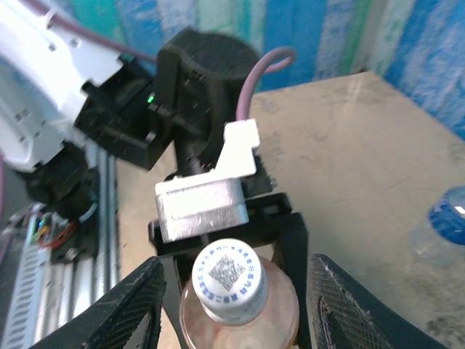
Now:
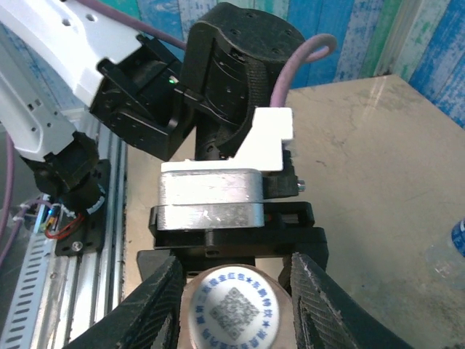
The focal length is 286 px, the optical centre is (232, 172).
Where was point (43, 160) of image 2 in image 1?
[33, 169]
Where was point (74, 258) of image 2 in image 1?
[70, 265]
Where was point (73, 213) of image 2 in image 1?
[66, 221]
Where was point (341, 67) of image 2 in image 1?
[320, 67]
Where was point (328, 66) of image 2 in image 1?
[307, 66]
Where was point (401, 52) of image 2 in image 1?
[375, 50]
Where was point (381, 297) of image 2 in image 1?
[369, 280]
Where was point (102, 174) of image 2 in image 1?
[93, 182]
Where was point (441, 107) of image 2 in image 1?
[415, 99]
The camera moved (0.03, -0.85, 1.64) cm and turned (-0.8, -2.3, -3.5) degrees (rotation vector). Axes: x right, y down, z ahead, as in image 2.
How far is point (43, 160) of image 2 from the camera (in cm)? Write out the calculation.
In image 1: (33, 169)
Lens distortion: small
With the camera's turn undone = (33, 169) rotated by (0.8, 2.3, 3.5) degrees = (50, 154)
Shift in x = 50 - 43 = 7 px, too small to triangulate
Depth: about 36.1 cm
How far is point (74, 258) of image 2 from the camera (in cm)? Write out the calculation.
In image 1: (70, 265)
Lens distortion: small
With the camera's turn undone = (70, 265) rotated by (0.8, 2.3, 3.5) degrees = (80, 249)
Shift in y = 249 - 258 = -9 px, too small to triangulate
Depth: about 43.3 cm
